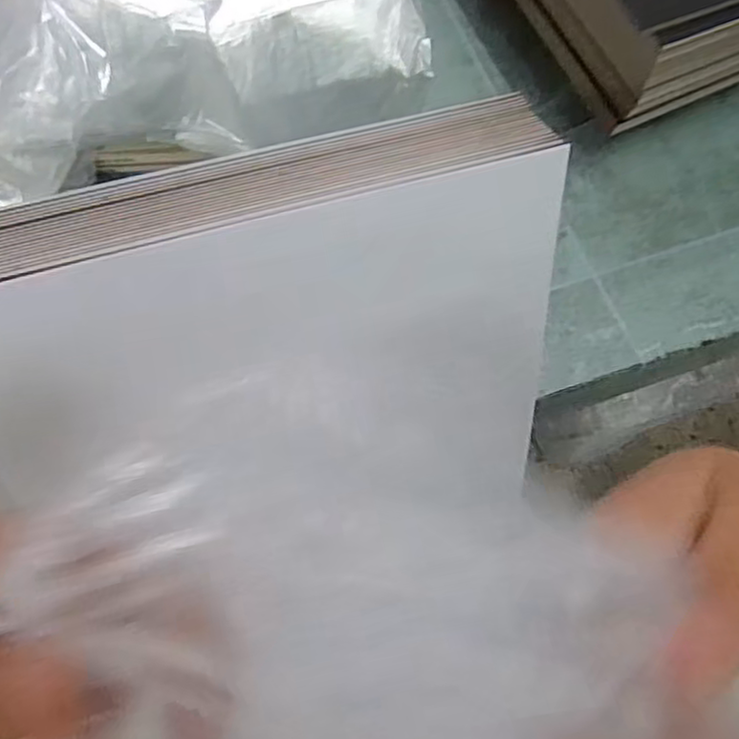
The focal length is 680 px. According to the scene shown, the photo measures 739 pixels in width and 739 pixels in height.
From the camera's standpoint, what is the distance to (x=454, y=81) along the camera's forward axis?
48.7cm

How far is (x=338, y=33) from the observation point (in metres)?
0.364

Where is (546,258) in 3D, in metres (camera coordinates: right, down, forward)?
(0.074, -0.050, 0.293)

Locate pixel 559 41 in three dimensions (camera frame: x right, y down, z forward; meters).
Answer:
(0.126, -0.225, 0.451)

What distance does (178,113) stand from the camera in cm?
36.8

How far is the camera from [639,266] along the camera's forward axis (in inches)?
17.47

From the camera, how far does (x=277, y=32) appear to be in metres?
0.352

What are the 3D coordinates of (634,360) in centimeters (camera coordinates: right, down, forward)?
(15.8, -0.9, 42.5)

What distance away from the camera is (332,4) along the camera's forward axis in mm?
354

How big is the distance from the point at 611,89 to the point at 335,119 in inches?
7.02

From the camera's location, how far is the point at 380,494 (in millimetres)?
307

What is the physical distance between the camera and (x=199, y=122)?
0.367 meters

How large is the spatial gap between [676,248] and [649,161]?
0.065 metres

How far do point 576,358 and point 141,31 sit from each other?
31.3cm

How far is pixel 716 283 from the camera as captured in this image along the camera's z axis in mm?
440
